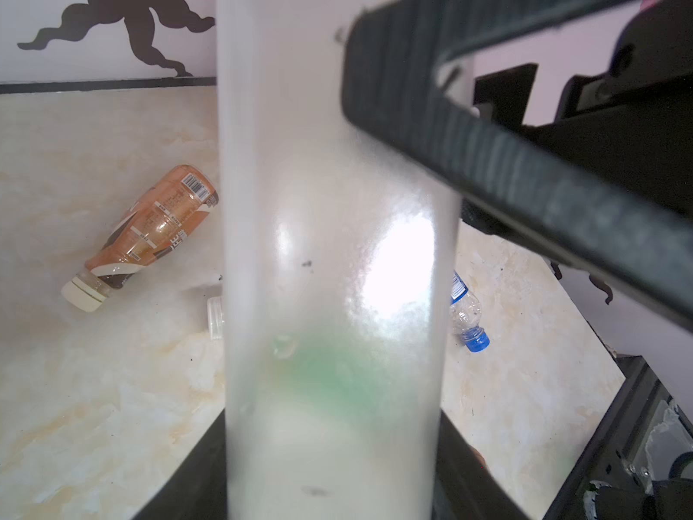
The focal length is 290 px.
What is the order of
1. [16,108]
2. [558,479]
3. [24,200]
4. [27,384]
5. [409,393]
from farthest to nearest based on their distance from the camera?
[558,479] > [16,108] > [24,200] > [27,384] > [409,393]

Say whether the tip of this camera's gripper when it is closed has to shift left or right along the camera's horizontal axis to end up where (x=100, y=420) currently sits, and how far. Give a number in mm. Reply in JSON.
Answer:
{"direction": "left", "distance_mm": 209}

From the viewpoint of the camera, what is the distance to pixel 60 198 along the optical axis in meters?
0.293

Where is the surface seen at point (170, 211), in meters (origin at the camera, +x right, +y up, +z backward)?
(-0.180, 0.046, -0.282)

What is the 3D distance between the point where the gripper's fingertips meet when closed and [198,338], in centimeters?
25.5

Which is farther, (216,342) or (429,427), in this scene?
(216,342)

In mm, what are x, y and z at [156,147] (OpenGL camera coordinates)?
(-251, 139, -359)

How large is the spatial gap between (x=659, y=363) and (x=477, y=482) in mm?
764

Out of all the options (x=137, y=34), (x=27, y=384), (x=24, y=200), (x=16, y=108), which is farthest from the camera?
(x=137, y=34)

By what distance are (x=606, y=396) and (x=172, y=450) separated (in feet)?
2.092

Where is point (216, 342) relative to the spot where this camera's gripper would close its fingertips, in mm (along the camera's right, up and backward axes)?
(-133, -35, -211)

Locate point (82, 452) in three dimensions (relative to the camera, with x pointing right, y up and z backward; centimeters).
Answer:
(-22.1, -15.0, -23.4)

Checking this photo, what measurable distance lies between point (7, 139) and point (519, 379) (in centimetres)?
71.5

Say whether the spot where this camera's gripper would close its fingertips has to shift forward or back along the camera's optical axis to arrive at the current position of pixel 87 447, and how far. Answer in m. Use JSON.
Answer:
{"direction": "forward", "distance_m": 0.140}

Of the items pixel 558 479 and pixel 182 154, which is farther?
pixel 558 479

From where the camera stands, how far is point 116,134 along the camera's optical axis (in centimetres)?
34.3

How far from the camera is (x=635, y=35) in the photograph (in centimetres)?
8.3

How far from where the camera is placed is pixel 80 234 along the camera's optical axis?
289 millimetres

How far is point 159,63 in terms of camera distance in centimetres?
40.8

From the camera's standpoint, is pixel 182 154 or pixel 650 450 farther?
pixel 650 450

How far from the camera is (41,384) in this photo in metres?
0.237

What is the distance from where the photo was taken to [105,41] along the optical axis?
355mm

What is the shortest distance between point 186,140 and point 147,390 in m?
0.296

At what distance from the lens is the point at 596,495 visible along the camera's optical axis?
0.409 meters

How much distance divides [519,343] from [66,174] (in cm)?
65.2

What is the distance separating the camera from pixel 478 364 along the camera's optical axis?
1.436ft

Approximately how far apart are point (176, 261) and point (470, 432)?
41.1cm
